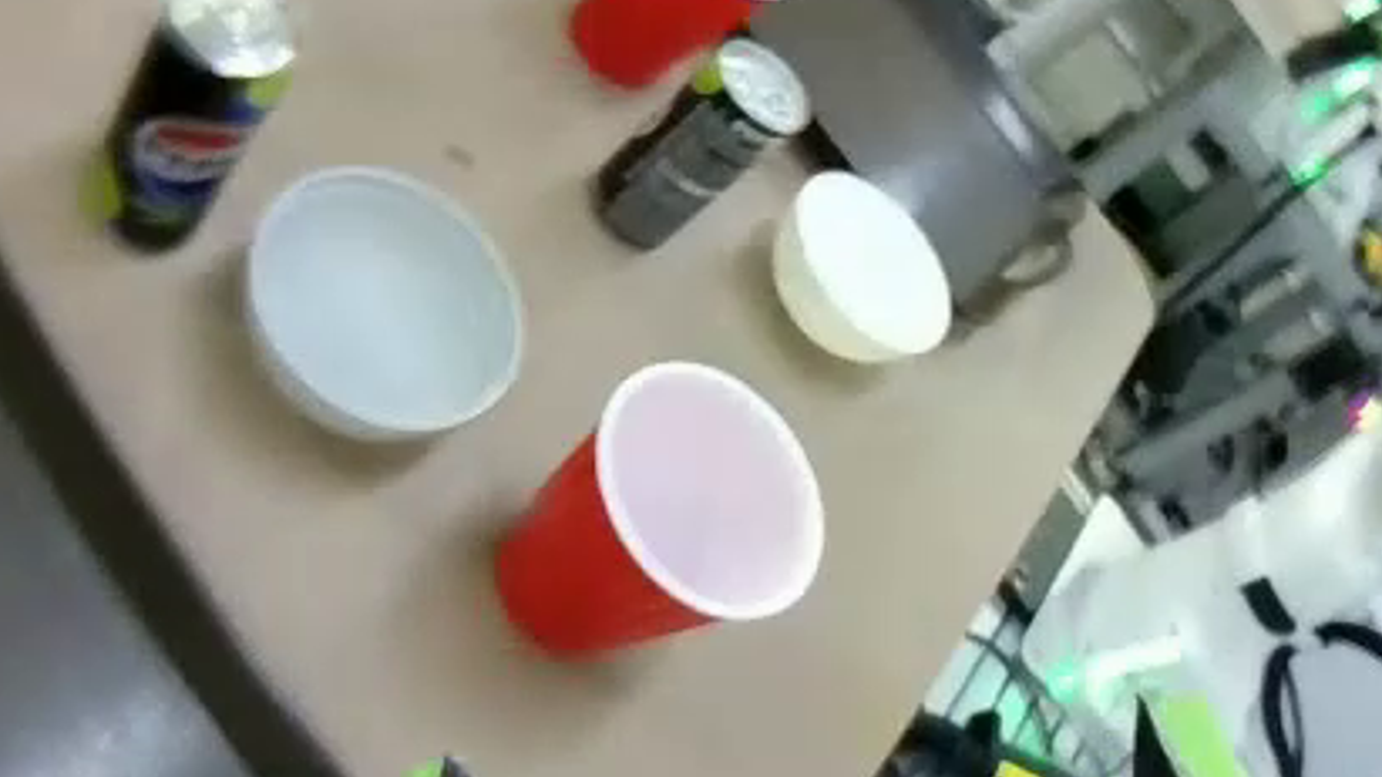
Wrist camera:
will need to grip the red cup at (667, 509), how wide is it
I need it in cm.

8.9 cm

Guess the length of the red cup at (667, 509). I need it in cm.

12.4 cm

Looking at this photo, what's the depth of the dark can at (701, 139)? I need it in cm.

55.4 cm

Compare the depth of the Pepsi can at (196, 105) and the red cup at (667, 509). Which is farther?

The red cup

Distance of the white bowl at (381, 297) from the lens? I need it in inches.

19.5 in

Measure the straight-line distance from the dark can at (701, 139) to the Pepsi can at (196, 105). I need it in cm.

24.2 cm

